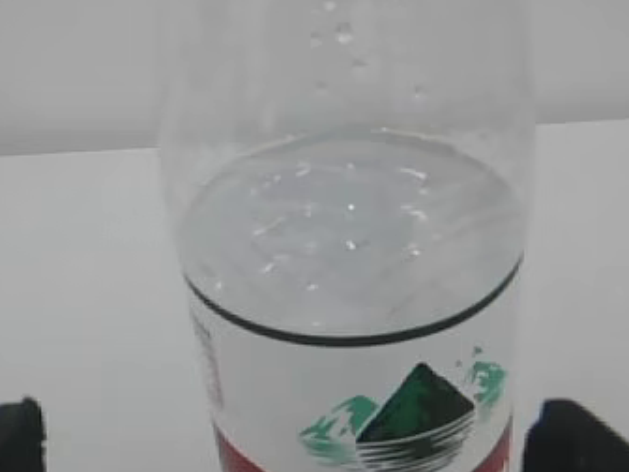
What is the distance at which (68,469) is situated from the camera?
28.5 centimetres

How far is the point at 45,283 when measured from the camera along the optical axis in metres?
0.363

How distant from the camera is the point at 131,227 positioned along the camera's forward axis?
1.281 feet

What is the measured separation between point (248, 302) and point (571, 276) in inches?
8.73

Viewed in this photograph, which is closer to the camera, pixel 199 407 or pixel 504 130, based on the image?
pixel 199 407

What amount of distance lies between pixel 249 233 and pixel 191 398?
173 millimetres

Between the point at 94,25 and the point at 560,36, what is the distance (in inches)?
8.36

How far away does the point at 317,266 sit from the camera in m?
0.143

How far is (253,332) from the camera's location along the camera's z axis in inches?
5.90

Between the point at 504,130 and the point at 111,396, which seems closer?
the point at 111,396

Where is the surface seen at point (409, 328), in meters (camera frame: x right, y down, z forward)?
(0.015, 0.015, 0.145)

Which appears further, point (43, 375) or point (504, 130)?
point (504, 130)

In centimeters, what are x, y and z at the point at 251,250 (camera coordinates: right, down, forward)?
(-1.0, 0.2, 14.5)

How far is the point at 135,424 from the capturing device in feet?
0.978

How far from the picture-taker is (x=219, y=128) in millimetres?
450

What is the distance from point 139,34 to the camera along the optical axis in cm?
42.2

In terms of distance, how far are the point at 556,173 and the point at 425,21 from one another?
90 millimetres

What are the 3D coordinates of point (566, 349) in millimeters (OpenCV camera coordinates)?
(85, 38, 312)

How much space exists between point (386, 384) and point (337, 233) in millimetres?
27

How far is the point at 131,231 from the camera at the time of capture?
388 millimetres

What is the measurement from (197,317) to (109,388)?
0.162 m
